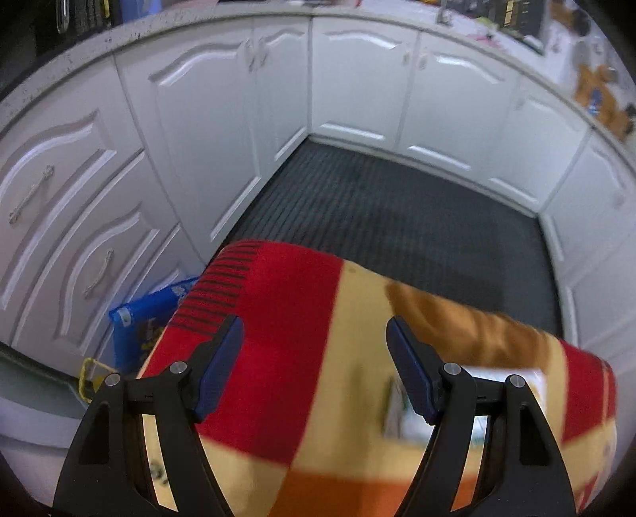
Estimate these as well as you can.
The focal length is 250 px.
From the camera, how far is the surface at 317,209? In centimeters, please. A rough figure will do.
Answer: Around 92 cm.
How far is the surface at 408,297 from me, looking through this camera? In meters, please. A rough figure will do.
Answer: That's 0.17 m.
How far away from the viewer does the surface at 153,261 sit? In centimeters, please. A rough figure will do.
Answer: I'd say 47 cm.
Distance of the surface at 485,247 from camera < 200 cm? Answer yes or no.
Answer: yes
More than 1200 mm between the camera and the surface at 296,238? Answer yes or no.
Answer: no
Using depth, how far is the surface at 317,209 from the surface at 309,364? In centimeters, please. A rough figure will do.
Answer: Somewhere around 82 cm.
